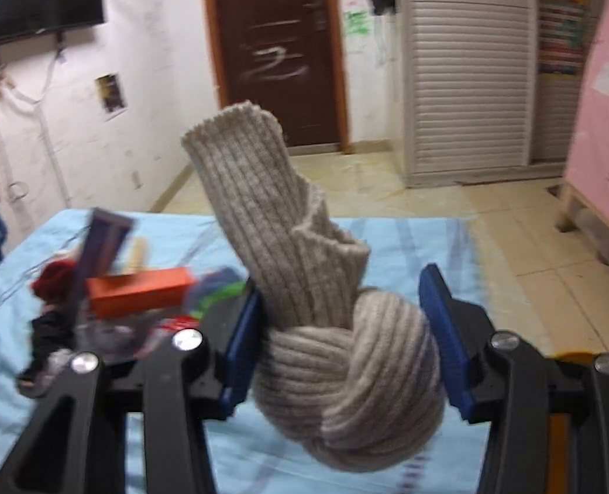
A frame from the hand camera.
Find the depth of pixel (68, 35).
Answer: 112.0 centimetres
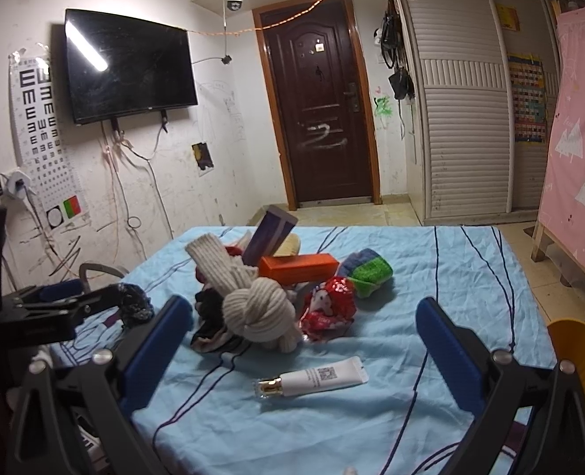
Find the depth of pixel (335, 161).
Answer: 246.9 centimetres
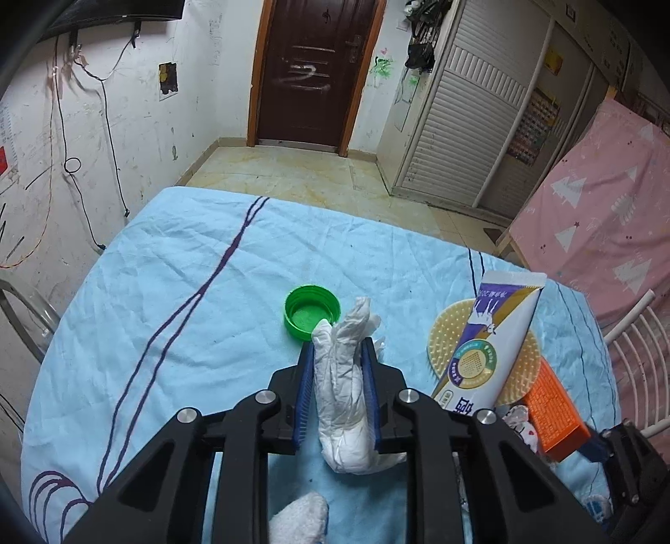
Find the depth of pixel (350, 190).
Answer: 173.4 centimetres
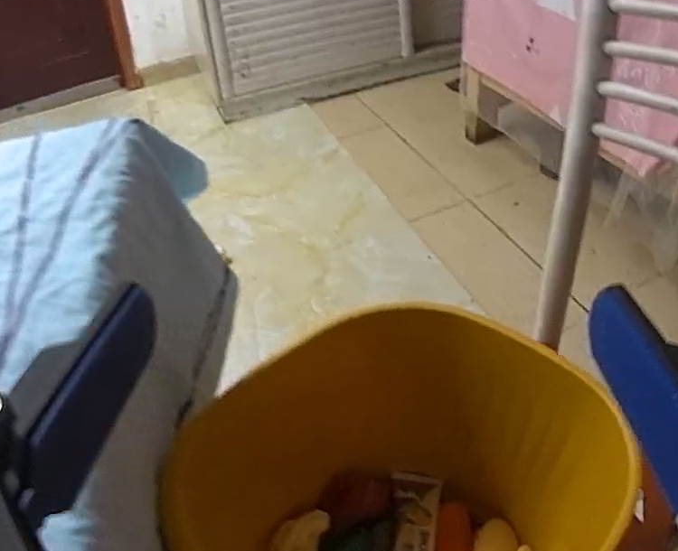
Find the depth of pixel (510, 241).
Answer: 133.9 centimetres
